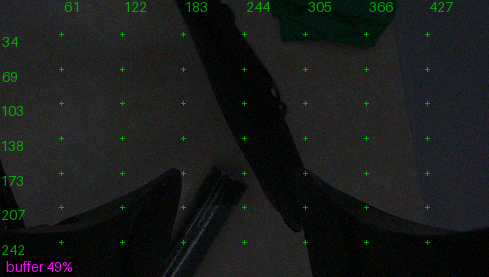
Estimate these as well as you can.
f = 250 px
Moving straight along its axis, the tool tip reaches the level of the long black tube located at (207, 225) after 59 millimetres.
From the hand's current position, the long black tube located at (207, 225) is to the left.
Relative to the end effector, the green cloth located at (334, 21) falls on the right.
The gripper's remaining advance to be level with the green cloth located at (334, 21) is 355 millimetres.
